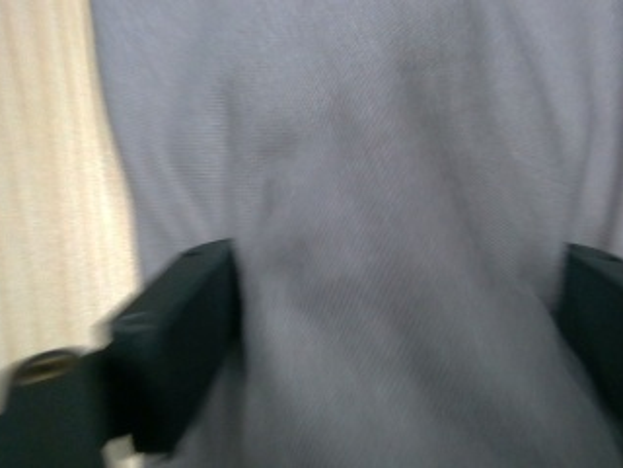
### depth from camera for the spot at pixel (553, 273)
Roughly 9.0 centimeters.

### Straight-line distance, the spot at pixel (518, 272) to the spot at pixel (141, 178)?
Roughly 8.8 centimeters.

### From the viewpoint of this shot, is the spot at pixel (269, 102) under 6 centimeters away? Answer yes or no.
No.

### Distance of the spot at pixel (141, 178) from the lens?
Roughly 10.1 centimeters.

